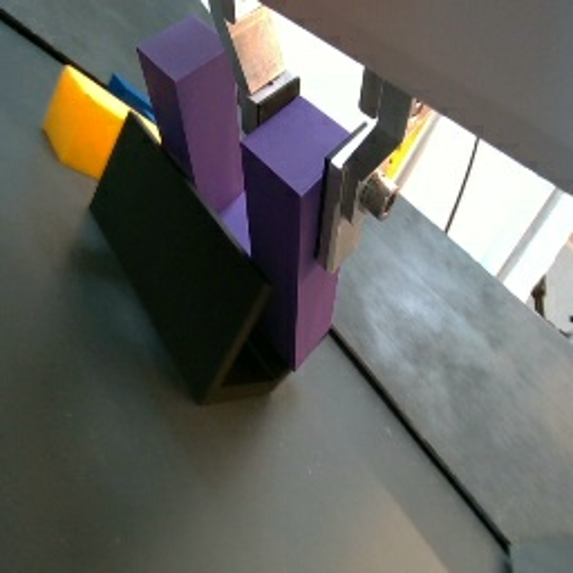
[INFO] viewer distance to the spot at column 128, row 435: 11 centimeters
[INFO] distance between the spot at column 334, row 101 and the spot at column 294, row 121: 52 centimeters
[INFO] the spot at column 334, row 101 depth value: 64 centimeters
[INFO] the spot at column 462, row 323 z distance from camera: 38 centimeters
